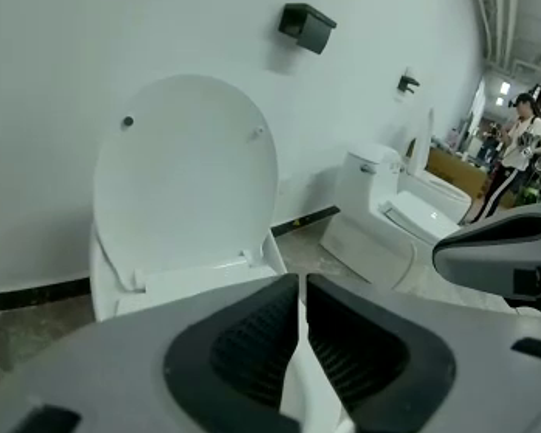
estimated depth of the point at 141,10: 39.5 centimetres
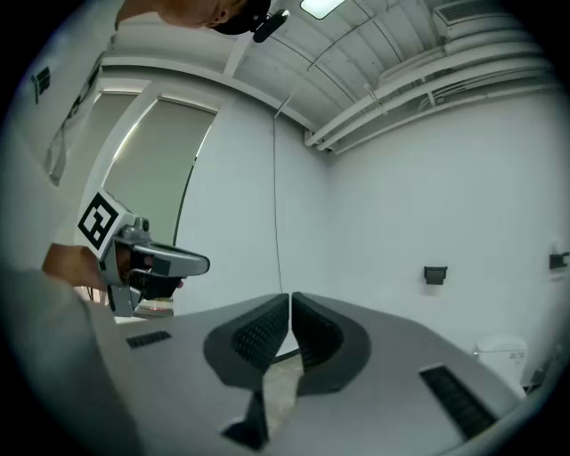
estimated depth of the point at 321,177: 169.1 centimetres
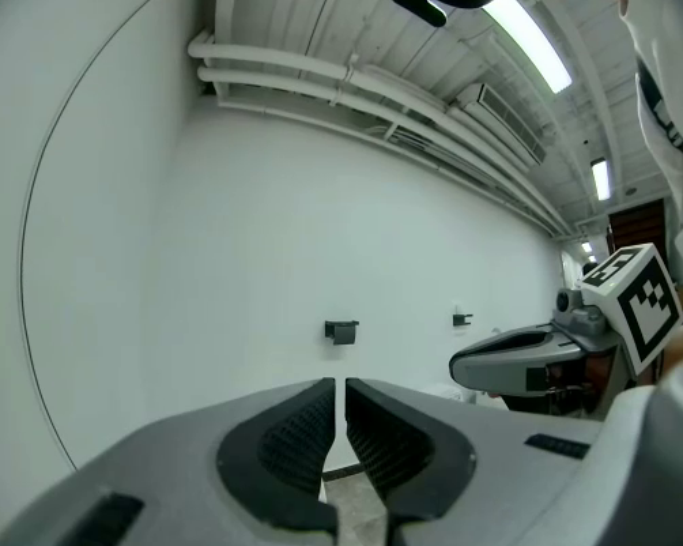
estimated depth of the point at 271,150: 122.2 centimetres
